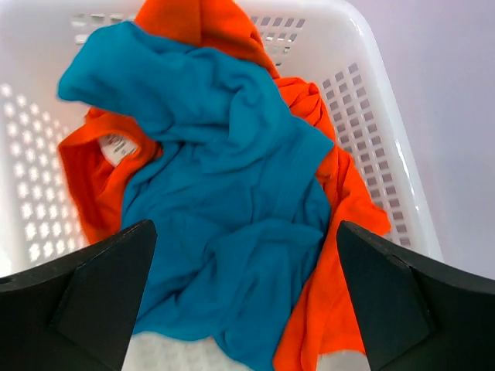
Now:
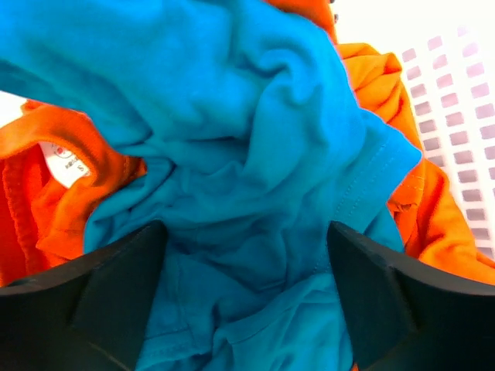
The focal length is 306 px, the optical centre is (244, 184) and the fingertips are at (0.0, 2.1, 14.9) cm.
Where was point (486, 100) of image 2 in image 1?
[368, 109]
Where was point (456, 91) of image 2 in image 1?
[353, 105]
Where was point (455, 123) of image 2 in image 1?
[355, 124]
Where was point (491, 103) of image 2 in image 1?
[371, 110]
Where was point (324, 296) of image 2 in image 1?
[276, 234]
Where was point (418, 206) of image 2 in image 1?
[334, 177]
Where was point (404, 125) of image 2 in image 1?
[324, 127]
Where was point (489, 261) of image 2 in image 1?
[379, 208]
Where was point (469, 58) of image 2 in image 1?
[356, 85]
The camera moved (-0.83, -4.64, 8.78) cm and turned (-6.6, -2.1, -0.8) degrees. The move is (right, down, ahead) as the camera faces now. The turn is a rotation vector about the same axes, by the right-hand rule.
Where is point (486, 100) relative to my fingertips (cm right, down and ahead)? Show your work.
Match in image 1: (368, 109)
Lens distortion: small
Corrected for the turn = (368, 109) rotated by (6.6, 2.1, 0.8) degrees = (387, 71)
Disparity in x = 387 - 486 = -99 px
Pixels from centre = 387 - 244 = 143 px
Depth = (focal length × move right - pixels from centre × move ahead) / disparity = (306 × (-0.83) - 143 × 8.78) / (-99) = (-253.98 - 1255.54) / (-99) = -1509.52 / (-99) = 15.2 cm
Right of the camera ≈ 12.2 cm
Down from the camera ≈ -4.2 cm
Offset = (right, down, depth) - fingertips = (12.2, -4.2, 15.2) - (0.0, 2.1, 14.9) = (12.2, -6.3, 0.3) cm
Between the fingers? no
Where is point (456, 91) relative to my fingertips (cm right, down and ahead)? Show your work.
Match in image 1: (353, 105)
Lens distortion: small
Corrected for the turn = (353, 105) rotated by (6.6, 2.1, 0.8) degrees = (372, 66)
Disparity in x = 372 - 456 = -84 px
Pixels from centre = 372 - 244 = 128 px
Depth = (focal length × move right - pixels from centre × move ahead) / disparity = (306 × (-0.83) - 128 × 8.78) / (-84) = (-253.98 - 1123.84) / (-84) = -1377.82 / (-84) = 16.4 cm
Right of the camera ≈ 11.6 cm
Down from the camera ≈ -5.0 cm
Offset = (right, down, depth) - fingertips = (11.6, -5.0, 16.4) - (0.0, 2.1, 14.9) = (11.6, -7.1, 1.5) cm
Between the fingers? no
